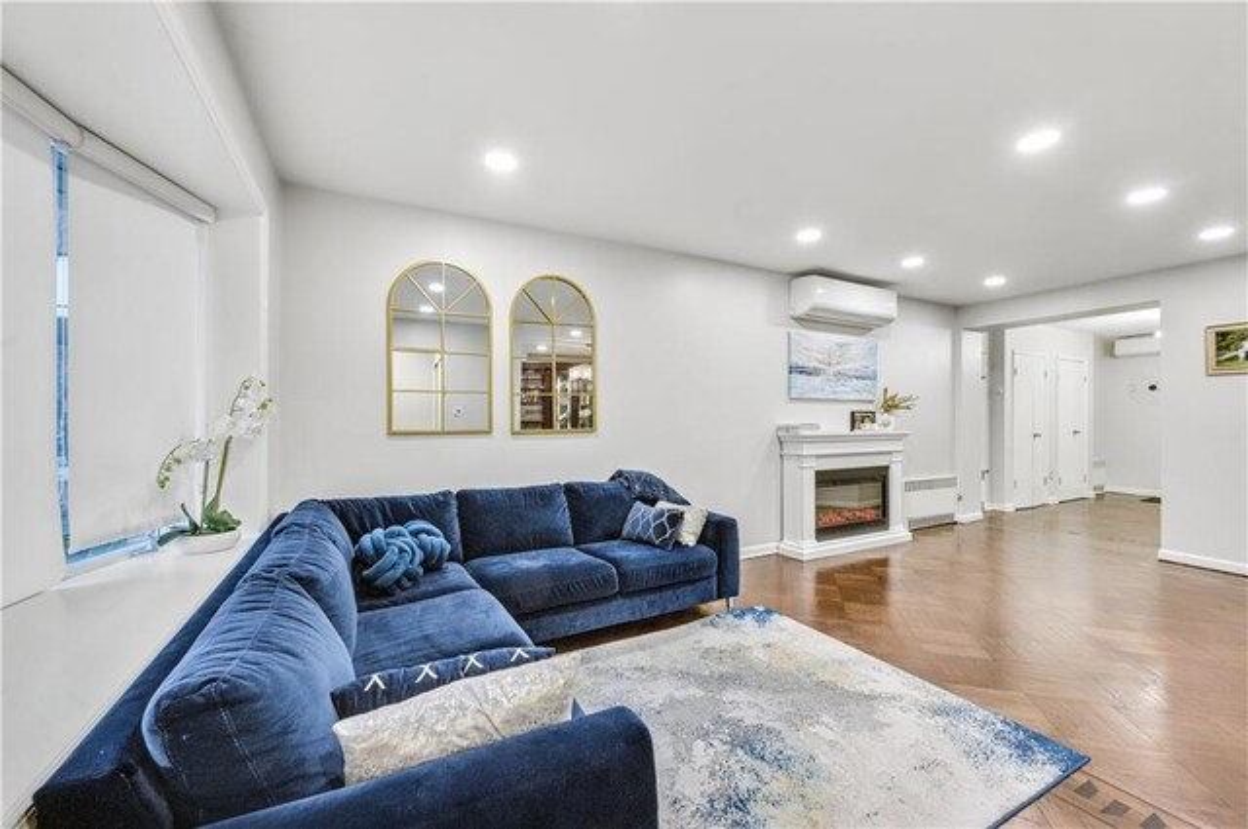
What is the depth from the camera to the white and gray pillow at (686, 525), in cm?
317.8
